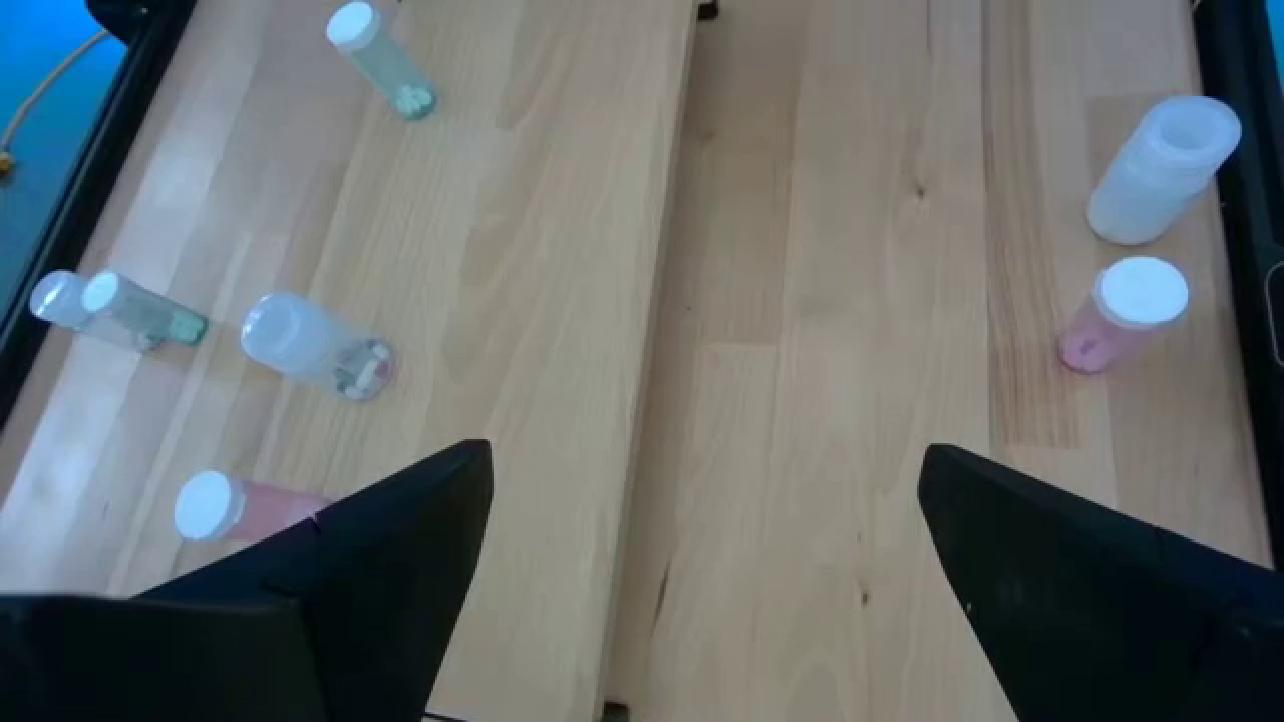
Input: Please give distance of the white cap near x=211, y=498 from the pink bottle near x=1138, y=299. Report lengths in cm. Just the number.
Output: 35.5
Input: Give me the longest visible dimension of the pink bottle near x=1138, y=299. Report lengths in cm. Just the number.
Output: 5.8
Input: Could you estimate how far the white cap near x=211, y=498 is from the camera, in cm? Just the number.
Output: 25.1
